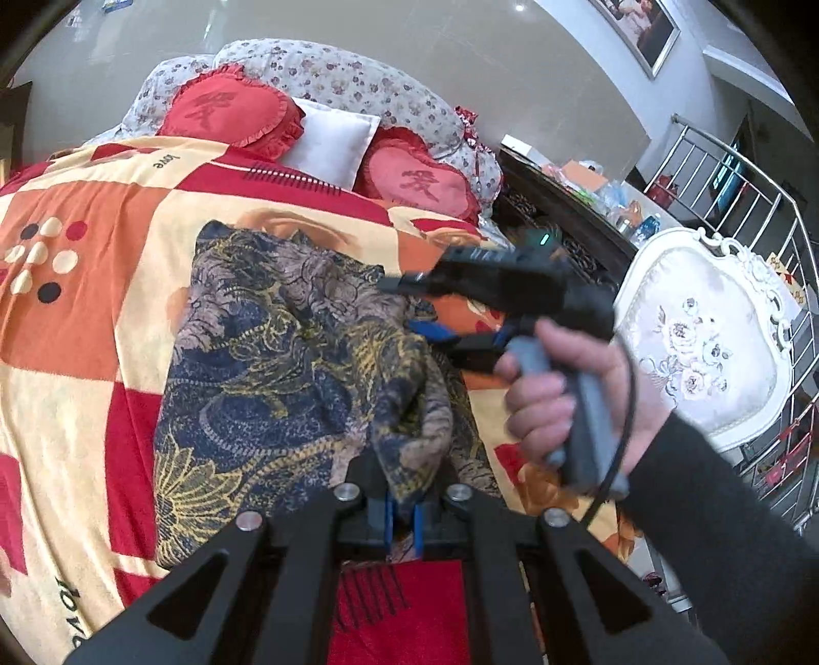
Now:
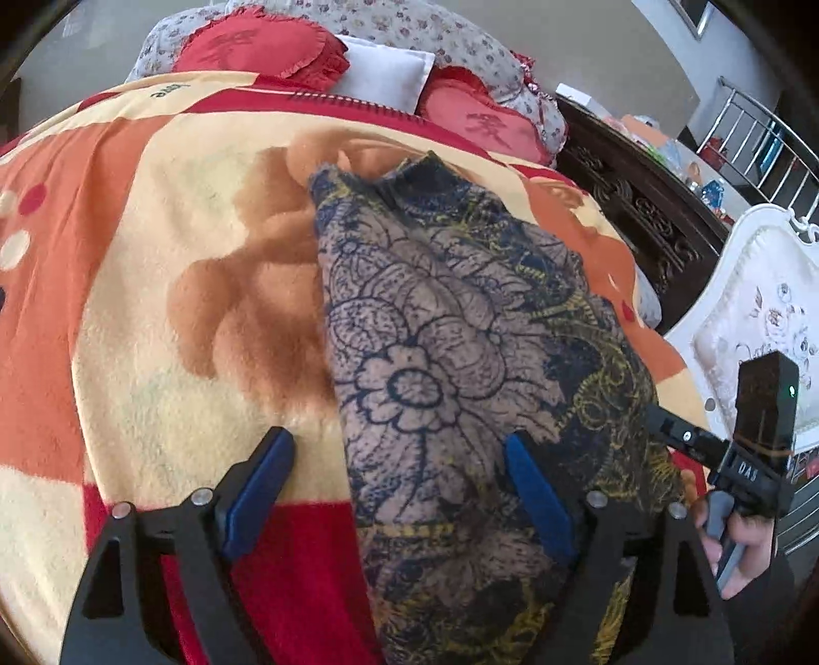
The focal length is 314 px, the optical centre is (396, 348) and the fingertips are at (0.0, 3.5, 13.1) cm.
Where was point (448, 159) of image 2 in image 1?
[336, 226]
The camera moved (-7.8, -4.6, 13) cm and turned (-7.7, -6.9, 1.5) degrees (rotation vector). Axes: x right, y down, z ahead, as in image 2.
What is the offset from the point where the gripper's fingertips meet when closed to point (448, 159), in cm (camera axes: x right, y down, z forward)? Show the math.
Match in image 1: (336, 226)
Lens distortion: too large to triangulate
Depth by eye ≈ 21.1 cm
Right of the camera ≈ 4.1 cm
Down from the camera ≈ -14.9 cm
Offset = (right, down, depth) − fingertips = (4.1, -14.9, 21.1) − (0.0, 3.5, 13.1) = (4.1, -18.4, 8.0) cm
Between the fingers? no
